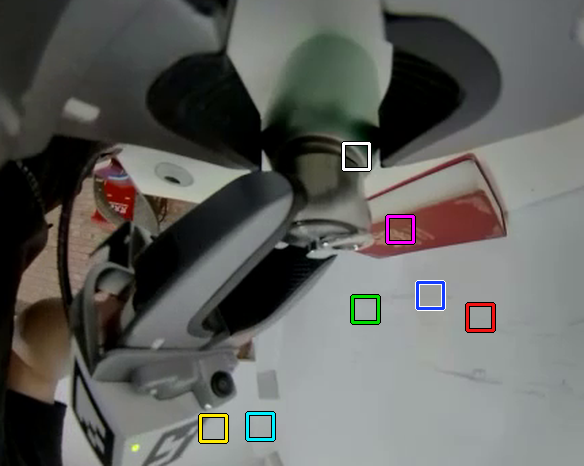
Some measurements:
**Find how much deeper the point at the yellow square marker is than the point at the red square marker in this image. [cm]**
89.1 cm

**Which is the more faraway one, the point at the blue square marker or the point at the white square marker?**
the point at the blue square marker

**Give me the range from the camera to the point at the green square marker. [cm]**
55.7 cm

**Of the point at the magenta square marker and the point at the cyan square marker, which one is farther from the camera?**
the point at the cyan square marker

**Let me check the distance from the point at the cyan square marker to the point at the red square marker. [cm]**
172.8 cm

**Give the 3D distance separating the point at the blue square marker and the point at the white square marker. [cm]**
39.9 cm

